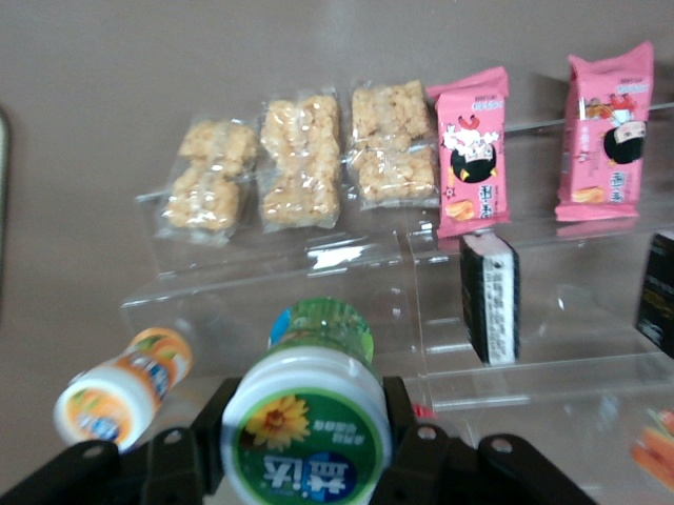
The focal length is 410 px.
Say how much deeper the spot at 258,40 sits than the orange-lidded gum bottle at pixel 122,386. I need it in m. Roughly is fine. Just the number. 0.10
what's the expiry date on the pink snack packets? Can't tell, no expiry date is readable on the pink packets in this photo.
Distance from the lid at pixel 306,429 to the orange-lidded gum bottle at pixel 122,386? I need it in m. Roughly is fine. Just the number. 0.19
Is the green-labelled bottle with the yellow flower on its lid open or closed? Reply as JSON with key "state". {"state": "closed"}
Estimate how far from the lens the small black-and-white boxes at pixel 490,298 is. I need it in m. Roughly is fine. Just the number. 0.25
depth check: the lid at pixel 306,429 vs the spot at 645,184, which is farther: spot at 645,184
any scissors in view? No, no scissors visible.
